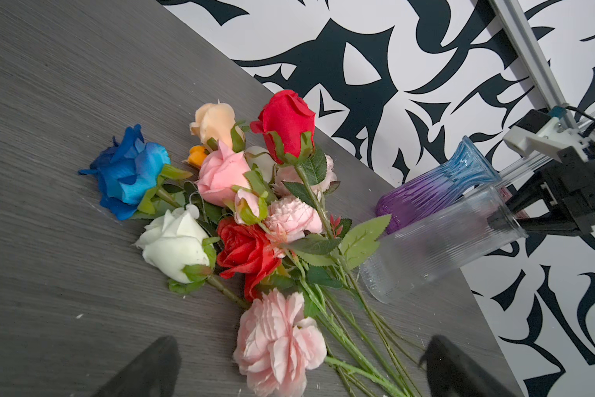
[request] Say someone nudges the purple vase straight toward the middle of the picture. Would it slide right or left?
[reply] left
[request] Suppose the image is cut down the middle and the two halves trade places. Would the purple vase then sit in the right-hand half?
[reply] no
